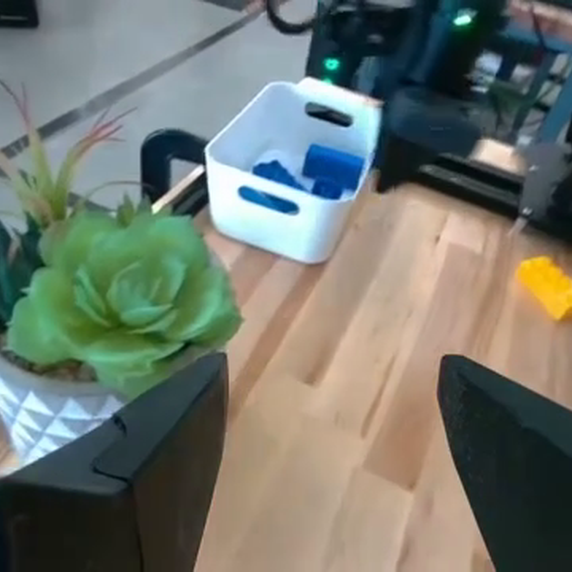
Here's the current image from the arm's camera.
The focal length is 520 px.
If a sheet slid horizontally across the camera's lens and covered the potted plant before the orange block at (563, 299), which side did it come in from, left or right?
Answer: left
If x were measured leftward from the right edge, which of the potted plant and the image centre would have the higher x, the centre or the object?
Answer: the object
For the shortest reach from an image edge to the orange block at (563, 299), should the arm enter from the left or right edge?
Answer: right
